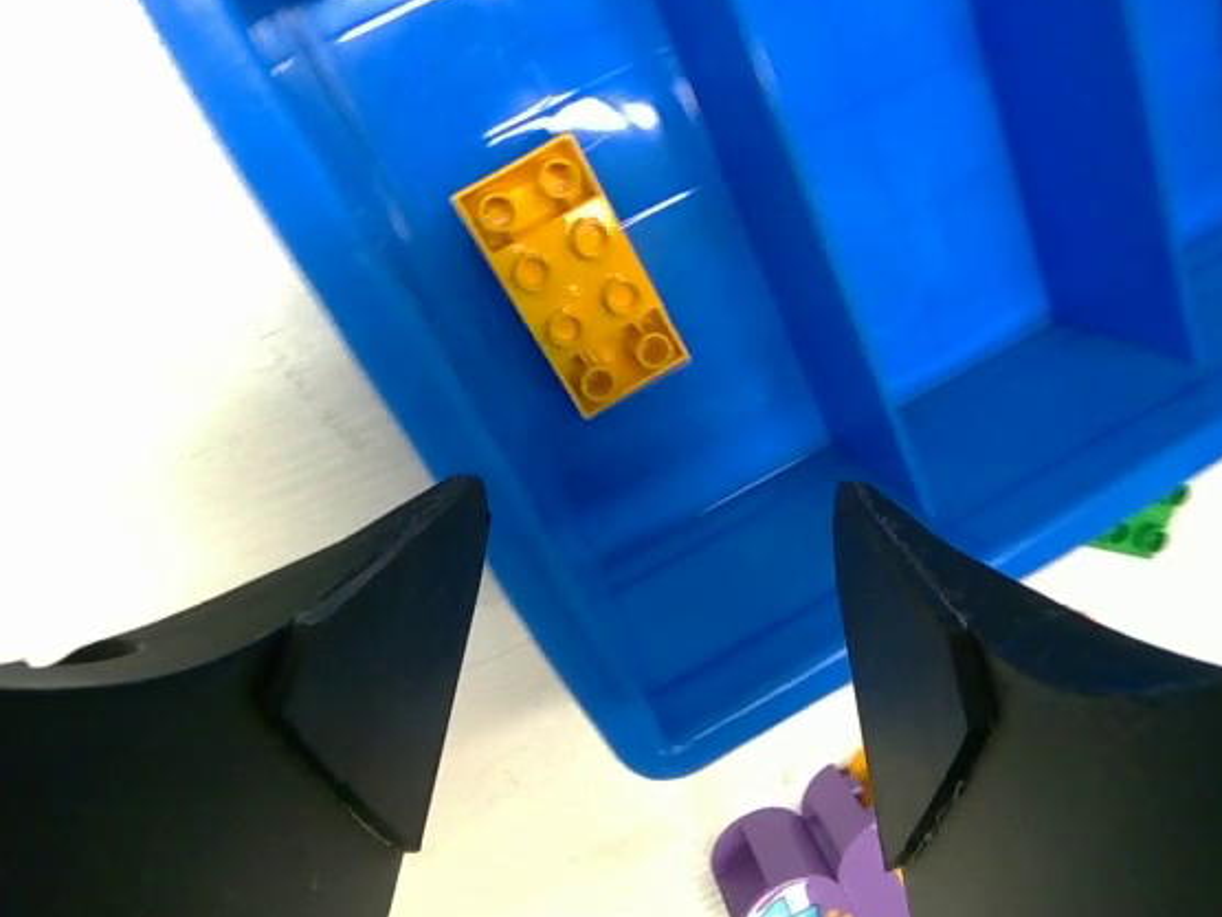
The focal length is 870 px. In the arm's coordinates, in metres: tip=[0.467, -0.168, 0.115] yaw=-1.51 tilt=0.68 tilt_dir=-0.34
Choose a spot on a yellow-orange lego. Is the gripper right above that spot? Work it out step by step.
Yellow-orange lego: pixel (550, 234)
Going straight down, the gripper lands at: (580, 394)
Gap right in the picture ≈ -0.007 m
Gap up in the picture ≈ 0.039 m
Picture right, in the arm's axes = (cos(yaw), sin(yaw)) = (cos(-1.51), sin(-1.51)) = (0.061, -0.998)
Picture up, in the arm's axes = (-sin(yaw), cos(yaw)) = (0.998, 0.061)
Move = gap right × picture right + gap up × picture up = -0.007 × (0.061, -0.998) + 0.039 × (0.998, 0.061) = (0.038, 0.009) m
Target = tip + move = (0.467, -0.168) + (0.038, 0.009) = (0.505, -0.159) m
Distance to move = √(0.038² + 0.009²) = 0.039 m
Lined up (within 0.02 m)? 0.039 ≥ 0.02, so no
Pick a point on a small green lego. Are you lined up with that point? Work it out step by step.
Small green lego: pixel (1139, 546)
Going straight down, the gripper lands at: (580, 394)
Gap right in the picture ≈ 0.171 m
Gap up in the picture ≈ -0.059 m
Picture right, in the arm's axes = (cos(yaw), sin(yaw)) = (cos(-1.51), sin(-1.51)) = (0.061, -0.998)
Picture up, in the arm's axes = (-sin(yaw), cos(yaw)) = (0.998, 0.061)
Move = gap right × picture right + gap up × picture up = 0.171 × (0.061, -0.998) + (-0.059) × (0.998, 0.061) = (-0.048, -0.174) m
Target = tip + move = (0.467, -0.168) + (-0.048, -0.174) = (0.419, -0.342) m
Distance to move = √((-0.048)² + (-0.174)²) = 0.180 m
Lined up (within 0.02 m)? 0.180 ≥ 0.02, so no
